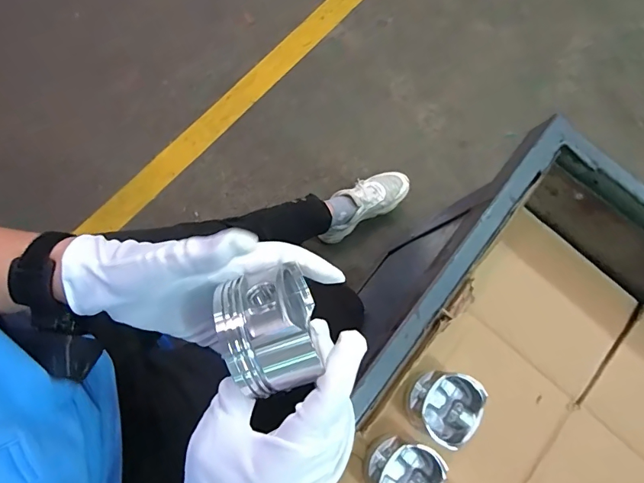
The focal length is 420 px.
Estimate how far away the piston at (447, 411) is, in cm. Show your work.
Edges: (413, 383), (479, 426)
Real size ≈ 8.8 cm
Apparent size = √((479 − 413)² + (426 − 383)²) = 79 px
Distance from the camera = focal length × real size / apparent size = 420 × 8.8 / 79 = 46.8 cm
